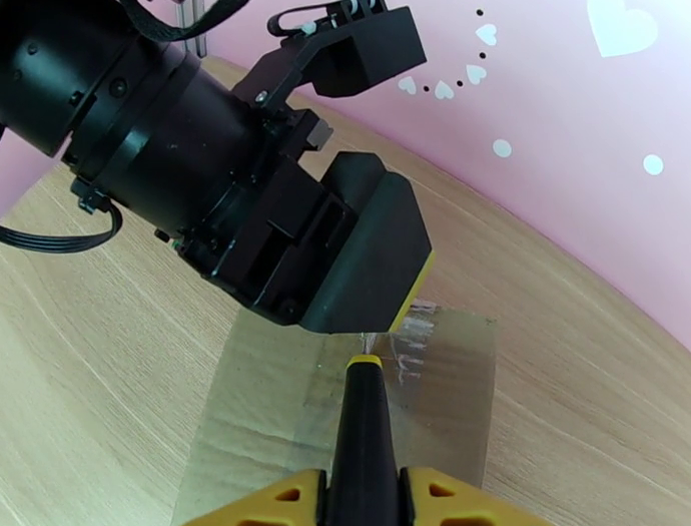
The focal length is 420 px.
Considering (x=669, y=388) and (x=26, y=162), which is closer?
(x=669, y=388)

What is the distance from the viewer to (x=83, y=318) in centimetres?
34.9

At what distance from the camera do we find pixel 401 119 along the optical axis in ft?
1.629

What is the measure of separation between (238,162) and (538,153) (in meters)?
0.379

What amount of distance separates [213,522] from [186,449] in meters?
0.284

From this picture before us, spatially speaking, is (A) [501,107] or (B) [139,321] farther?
(A) [501,107]

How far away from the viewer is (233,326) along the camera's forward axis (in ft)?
1.205

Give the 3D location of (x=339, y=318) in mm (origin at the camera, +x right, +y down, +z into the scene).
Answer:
(-2, 18, 136)

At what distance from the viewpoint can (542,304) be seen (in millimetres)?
417

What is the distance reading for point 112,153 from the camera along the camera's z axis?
11.2cm

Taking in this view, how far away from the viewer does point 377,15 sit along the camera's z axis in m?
0.160

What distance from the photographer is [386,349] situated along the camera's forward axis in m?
0.374

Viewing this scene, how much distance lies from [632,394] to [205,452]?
444 millimetres

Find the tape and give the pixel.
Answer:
(413, 350)

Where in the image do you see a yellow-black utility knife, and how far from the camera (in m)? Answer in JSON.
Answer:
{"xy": [363, 430], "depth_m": 0.091}

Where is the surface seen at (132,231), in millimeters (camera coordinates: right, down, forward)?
(-228, -35, 406)

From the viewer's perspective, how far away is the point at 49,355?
0.323 metres

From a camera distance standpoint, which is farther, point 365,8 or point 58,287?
point 58,287

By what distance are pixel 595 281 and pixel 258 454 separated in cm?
41.9
